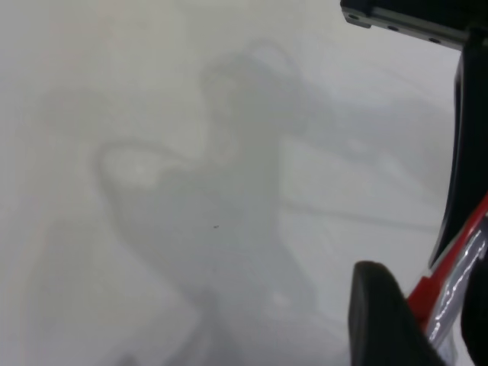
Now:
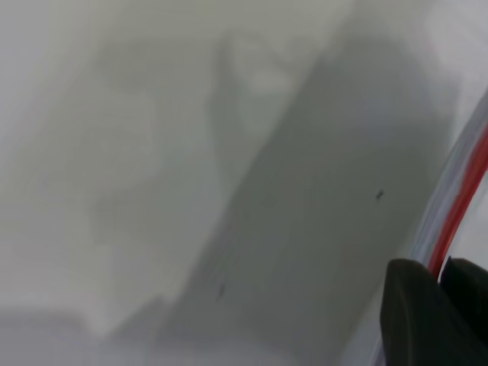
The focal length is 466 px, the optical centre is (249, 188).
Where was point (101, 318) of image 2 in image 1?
out of view
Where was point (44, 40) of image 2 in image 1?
out of view
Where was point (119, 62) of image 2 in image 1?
out of view
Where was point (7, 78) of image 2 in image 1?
out of view
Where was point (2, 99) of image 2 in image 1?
out of view
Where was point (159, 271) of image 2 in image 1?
out of view
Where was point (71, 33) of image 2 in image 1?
out of view
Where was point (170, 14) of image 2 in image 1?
out of view
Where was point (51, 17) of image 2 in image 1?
out of view
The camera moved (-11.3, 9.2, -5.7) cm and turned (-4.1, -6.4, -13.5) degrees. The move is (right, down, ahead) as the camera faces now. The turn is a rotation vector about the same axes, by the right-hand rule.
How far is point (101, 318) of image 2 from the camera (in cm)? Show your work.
Same point in image 1: out of view, so can't triangulate
Depth ≈ 22.9 cm
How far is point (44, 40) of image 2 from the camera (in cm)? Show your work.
Same point in image 1: out of view, so can't triangulate
Depth ≈ 25.2 cm
